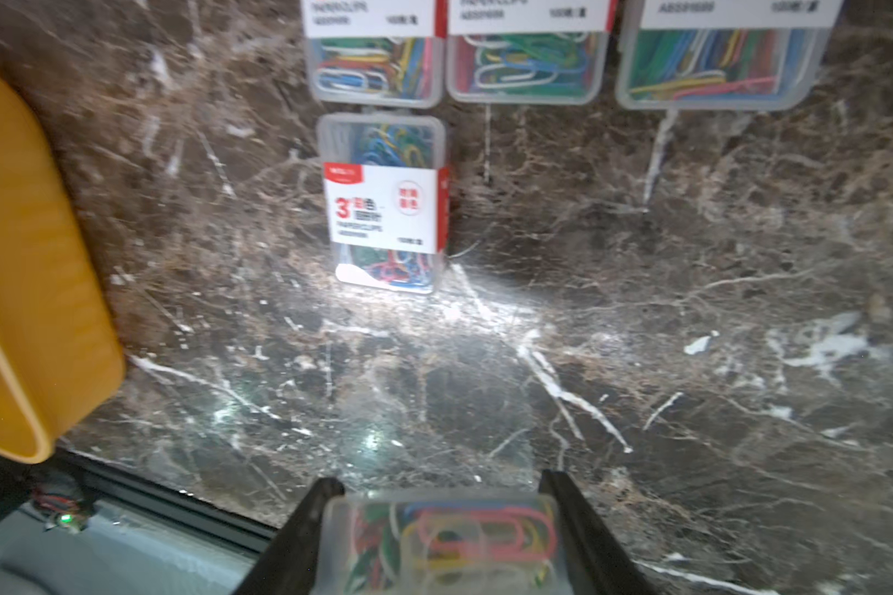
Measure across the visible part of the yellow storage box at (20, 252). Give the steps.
Real span ≈ 22.6 cm
Edge pixels: (20, 98), (20, 460)
Apparent span = 460 − 98 = 362 px
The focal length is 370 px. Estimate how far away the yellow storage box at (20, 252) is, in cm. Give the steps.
Distance from the camera = focal length × real span / apparent span = 370 × 22.6 / 362 = 23.1 cm
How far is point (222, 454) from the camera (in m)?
0.31
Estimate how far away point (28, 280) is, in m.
0.21
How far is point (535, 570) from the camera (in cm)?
7.2
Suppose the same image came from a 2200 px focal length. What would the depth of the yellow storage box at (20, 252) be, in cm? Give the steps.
Distance from the camera = focal length × real span / apparent span = 2200 × 22.6 / 362 = 137.3 cm
